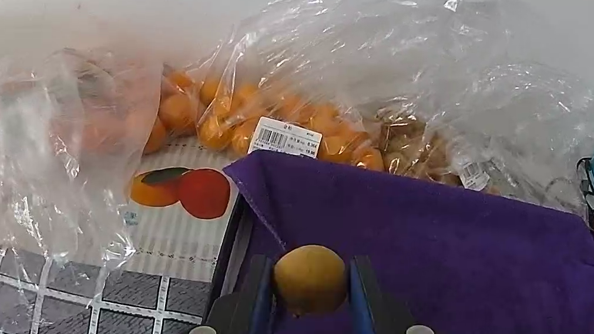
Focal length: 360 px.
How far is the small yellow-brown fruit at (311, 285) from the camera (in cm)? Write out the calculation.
True size ≈ 2.3 cm
Opposite edges: (307, 245), (314, 314)
Size in the image = √((314 - 307)² + (314 - 245)²) = 69 px
Distance = focal length × true size / size in the image = 360 × 2.3 / 69 = 12.0 cm
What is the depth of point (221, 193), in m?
0.285
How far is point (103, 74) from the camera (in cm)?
26.4
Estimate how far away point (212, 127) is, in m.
0.306
